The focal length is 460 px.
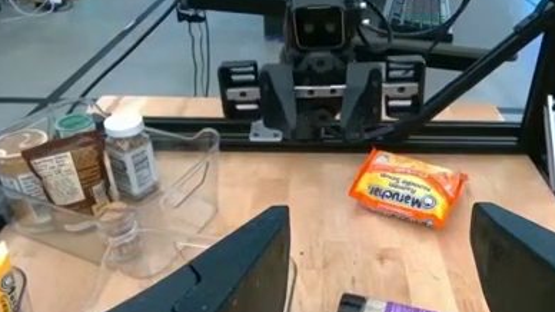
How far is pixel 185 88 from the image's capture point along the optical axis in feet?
9.315

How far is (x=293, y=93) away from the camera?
0.379 metres

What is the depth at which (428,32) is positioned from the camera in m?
0.897

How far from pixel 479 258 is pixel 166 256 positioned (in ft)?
1.631

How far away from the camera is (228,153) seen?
0.727 metres

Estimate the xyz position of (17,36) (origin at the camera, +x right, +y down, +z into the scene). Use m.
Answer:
(-1.882, -0.879, 3.589)

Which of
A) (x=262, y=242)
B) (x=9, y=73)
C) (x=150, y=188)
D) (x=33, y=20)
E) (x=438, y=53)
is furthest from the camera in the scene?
(x=33, y=20)

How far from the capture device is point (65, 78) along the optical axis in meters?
2.988

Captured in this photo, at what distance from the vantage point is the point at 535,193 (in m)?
0.609

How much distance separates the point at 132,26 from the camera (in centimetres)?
368.5

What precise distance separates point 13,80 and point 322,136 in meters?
2.810

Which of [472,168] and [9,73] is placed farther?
[9,73]

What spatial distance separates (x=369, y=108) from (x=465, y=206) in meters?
0.284

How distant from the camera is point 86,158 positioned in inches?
21.64

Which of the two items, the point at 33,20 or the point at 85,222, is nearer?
the point at 85,222

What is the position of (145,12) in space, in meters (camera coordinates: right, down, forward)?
(-1.086, -1.200, 3.963)

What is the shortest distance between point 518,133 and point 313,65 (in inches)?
17.76

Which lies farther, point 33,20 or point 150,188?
point 33,20

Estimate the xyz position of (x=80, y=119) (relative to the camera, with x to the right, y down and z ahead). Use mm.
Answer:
(-237, -45, 595)

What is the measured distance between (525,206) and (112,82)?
2.730 m

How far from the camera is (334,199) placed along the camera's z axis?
62.4 cm

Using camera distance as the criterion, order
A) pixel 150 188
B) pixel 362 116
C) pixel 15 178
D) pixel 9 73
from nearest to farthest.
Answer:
pixel 362 116 → pixel 15 178 → pixel 150 188 → pixel 9 73
